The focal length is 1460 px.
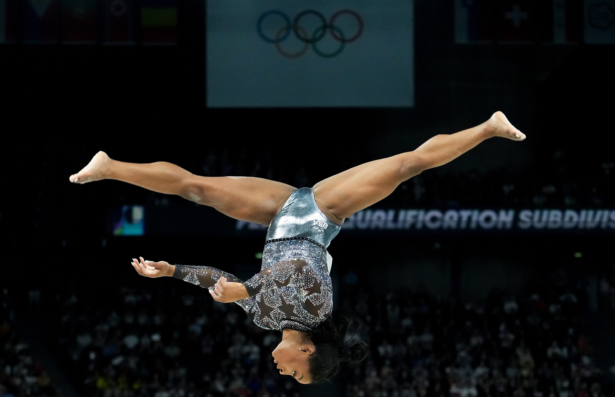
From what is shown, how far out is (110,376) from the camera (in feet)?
94.4

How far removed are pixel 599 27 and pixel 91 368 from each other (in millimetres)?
14499

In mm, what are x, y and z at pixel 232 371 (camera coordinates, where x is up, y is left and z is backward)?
(-3466, 1497, -29266)

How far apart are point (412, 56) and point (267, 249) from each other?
2420cm

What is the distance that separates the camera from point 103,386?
1125 inches

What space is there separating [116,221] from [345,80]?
649 centimetres

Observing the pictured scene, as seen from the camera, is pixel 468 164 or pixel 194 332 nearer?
pixel 194 332

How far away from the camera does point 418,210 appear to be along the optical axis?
3444 cm

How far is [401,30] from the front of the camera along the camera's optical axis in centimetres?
3472

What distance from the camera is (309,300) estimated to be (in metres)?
10.0

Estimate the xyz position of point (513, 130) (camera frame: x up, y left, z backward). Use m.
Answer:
(0.47, -1.44, -10.21)

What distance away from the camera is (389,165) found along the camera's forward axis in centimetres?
1088

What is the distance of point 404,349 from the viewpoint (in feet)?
102

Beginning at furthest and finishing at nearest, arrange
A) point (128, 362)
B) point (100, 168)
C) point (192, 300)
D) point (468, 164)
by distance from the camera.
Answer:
point (468, 164) → point (192, 300) → point (128, 362) → point (100, 168)

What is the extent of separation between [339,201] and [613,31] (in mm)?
24852

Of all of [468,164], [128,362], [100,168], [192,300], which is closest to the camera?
[100,168]

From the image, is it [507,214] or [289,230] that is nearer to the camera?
[289,230]

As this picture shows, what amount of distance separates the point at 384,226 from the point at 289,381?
6.38 metres

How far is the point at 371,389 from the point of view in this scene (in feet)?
93.1

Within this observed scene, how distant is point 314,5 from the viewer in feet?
115

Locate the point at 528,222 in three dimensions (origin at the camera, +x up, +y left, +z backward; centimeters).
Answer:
(-56, -525, -3469)

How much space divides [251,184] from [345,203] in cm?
81

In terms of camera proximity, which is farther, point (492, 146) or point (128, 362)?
point (492, 146)
